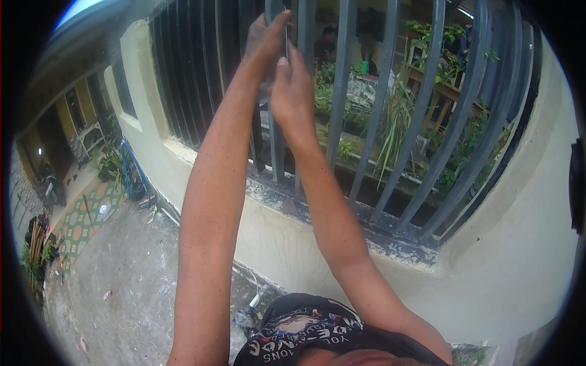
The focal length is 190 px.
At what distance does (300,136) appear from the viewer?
240mm

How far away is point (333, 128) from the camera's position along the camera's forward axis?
0.302 metres

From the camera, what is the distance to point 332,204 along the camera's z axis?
27.8cm

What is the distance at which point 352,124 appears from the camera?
1441 millimetres

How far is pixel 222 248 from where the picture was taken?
0.677 feet

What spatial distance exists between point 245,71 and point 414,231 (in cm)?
46.5

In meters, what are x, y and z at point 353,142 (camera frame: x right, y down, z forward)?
(0.448, -0.353, 1.455)

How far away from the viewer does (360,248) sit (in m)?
0.293

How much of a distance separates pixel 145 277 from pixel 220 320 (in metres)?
2.196

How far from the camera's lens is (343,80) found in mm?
245

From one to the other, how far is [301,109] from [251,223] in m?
0.446

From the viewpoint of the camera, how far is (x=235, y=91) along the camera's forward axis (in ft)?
0.715

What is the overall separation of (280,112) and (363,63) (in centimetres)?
333.9

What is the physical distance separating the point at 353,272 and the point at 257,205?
302mm

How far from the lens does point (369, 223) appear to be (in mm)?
404

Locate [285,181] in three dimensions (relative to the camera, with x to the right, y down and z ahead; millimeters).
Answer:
(-31, -12, 474)

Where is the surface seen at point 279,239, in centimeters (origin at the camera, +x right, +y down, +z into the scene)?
(-5.7, 16.2, 55.7)

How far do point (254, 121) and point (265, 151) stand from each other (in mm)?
96
